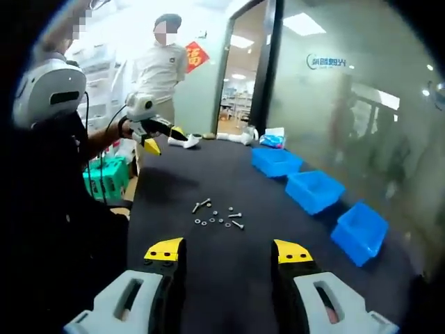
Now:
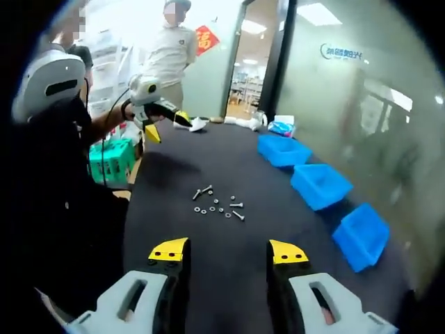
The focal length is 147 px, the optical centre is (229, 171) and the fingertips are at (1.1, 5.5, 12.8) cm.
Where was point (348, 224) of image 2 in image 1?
[345, 222]
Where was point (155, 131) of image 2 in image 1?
[155, 144]
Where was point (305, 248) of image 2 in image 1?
[308, 248]
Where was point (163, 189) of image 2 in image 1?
[163, 203]
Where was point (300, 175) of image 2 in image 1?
[294, 182]
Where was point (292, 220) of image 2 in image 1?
[290, 225]
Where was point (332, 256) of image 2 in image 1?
[331, 255]
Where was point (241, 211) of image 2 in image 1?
[240, 221]
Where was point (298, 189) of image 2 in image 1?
[293, 196]
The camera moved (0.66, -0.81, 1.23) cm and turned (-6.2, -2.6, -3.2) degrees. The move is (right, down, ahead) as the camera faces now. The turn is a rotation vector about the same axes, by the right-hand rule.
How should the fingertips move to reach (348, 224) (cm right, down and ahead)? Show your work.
In image 1: (345, 222)
Lens distortion: too large to triangulate
Estimated depth ~ 19.7 cm
Right of the camera ~ 22.3 cm
Down from the camera ~ 10.0 cm
Offset = (right, down, depth) - fingertips = (22.3, 10.0, 19.7) - (1.1, 5.5, 12.8) = (21.2, 4.5, 6.9) cm
Between the fingers? no
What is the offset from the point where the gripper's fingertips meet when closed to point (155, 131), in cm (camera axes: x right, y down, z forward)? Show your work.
In image 1: (155, 144)
Lens distortion: too large to triangulate
Estimated depth ~ 26.3 cm
Right of the camera ~ -15.0 cm
Down from the camera ~ -8.0 cm
Offset = (right, down, depth) - fingertips = (-15.0, -8.0, 26.3) - (1.1, 5.5, 12.8) = (-16.1, -13.5, 13.5) cm
Between the fingers? no
